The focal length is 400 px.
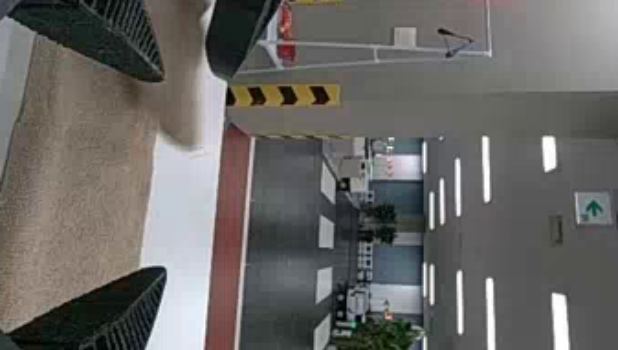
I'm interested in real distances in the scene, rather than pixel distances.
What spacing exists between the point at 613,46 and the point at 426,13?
0.971m

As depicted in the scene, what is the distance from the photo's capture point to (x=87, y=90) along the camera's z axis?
0.324 m

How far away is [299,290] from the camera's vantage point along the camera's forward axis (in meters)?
5.138

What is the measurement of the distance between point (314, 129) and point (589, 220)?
2005 millimetres

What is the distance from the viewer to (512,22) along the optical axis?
6.962ft

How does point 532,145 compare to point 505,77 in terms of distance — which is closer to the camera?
point 505,77

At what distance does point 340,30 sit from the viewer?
230.5 centimetres

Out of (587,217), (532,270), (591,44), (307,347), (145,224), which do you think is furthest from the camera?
(307,347)

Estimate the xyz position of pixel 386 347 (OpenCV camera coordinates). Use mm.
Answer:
(1576, 3525, 8092)

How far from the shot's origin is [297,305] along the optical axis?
16.352 ft

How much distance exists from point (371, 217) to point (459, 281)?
5716mm

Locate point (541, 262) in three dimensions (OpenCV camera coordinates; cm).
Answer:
(236.9, 89.6, 396.8)

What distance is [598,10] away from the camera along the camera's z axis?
2048mm

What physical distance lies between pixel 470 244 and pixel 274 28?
6.356 m

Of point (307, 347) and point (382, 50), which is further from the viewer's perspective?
point (307, 347)

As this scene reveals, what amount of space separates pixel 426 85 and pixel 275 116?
37.64 inches

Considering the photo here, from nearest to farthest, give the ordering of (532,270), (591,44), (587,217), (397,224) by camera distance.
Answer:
1. (591,44)
2. (587,217)
3. (532,270)
4. (397,224)

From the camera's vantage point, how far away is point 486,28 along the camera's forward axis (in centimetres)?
213.3

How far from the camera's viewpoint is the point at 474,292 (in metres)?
6.794

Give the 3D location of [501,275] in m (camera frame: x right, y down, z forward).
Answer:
(2.603, 1.364, 5.297)

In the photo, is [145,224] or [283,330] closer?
[145,224]

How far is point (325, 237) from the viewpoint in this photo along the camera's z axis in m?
7.196

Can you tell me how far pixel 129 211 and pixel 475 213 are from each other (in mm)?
7154
